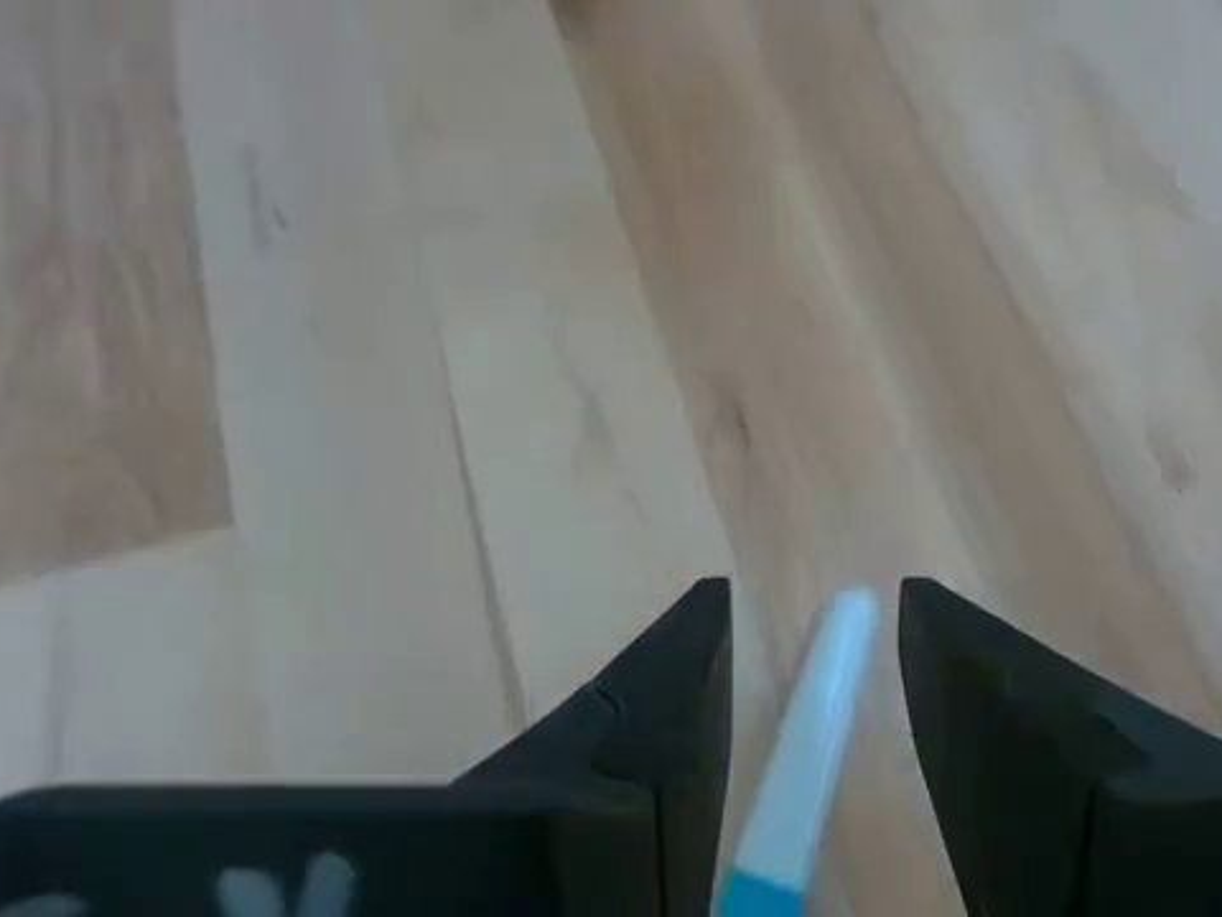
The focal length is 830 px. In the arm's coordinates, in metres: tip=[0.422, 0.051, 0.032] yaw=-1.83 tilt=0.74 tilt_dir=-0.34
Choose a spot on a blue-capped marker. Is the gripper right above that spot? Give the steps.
Blue-capped marker: at (808, 727)
Going straight down, the gripper lands at: (774, 655)
Offset right in the image: about 0.005 m
Offset up in the image: about -0.013 m
Image right, in the arm's axes = (cos(yaw), sin(yaw)) = (cos(-1.83), sin(-1.83)) = (-0.256, -0.967)
Image up, in the arm's axes = (-sin(yaw), cos(yaw)) = (0.967, -0.256)
Move = offset right * image right + offset up * image up = 0.005 * (-0.256, -0.967) + (-0.013) * (0.967, -0.256) = (-0.014, -0.002) m
Goal = tip + move = (0.422, 0.051) + (-0.014, -0.002) = (0.408, 0.049) m
Length of the move = sqrt((-0.014)^2 + (-0.002)^2) = 0.014 m
Lined up (within 0.02 m)? 0.014 < 0.02, so yes
